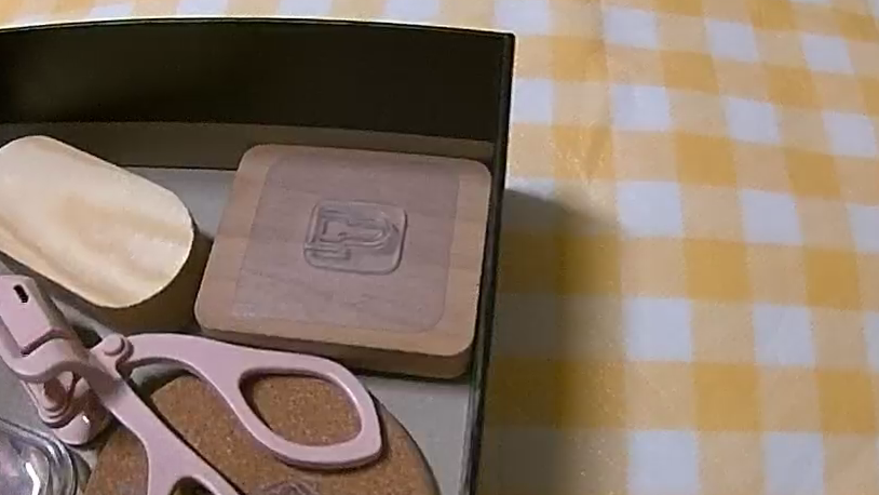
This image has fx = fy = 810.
(1) If an object sitting exactly at the photo's centre swapped places with the black box located at (158,94), which way would the black box located at (158,94) move, right or left?
Solution: right
(2) Suppose the image were accidentally flipped left-to-right. On which side of centre would the black box located at (158,94) then be, right or left?
Solution: right
